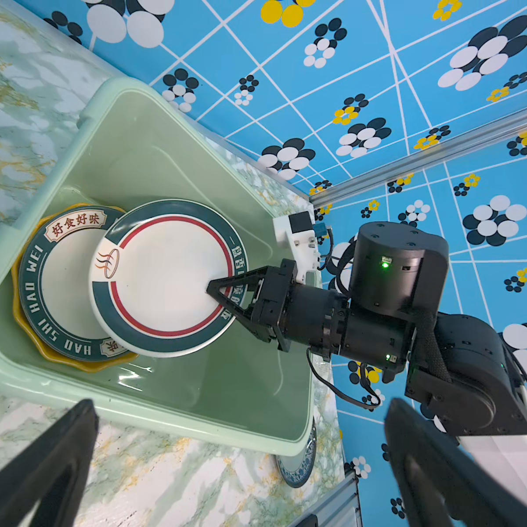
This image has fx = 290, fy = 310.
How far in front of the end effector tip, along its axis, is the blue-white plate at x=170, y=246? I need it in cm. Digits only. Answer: 24.7
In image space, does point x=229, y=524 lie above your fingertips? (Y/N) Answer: N
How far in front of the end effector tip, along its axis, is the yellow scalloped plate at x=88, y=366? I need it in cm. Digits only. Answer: 18.8
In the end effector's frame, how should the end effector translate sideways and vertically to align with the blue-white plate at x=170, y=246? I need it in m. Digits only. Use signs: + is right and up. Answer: -0.076, -0.066
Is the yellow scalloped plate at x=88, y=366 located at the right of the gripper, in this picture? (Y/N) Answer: N
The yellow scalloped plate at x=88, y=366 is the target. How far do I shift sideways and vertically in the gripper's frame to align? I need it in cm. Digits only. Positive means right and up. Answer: -17.4, -18.6
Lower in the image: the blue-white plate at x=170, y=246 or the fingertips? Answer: the fingertips
